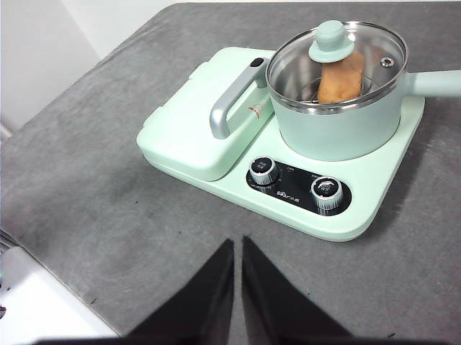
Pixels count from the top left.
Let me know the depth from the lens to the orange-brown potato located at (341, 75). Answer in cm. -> 37.0
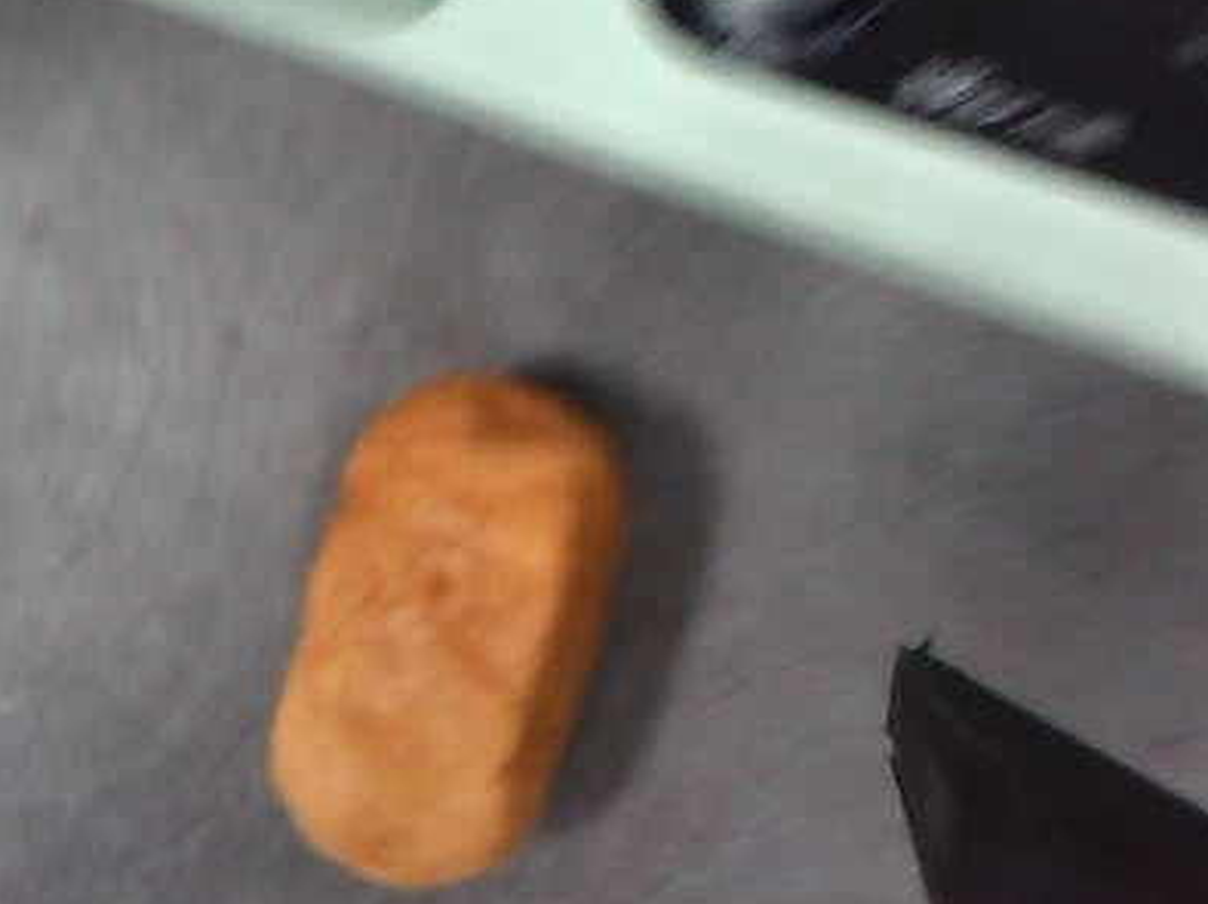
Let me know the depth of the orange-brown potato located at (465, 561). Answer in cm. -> 23.6
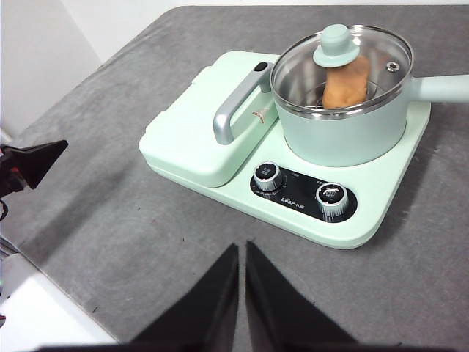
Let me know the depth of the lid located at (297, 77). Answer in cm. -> 41.5
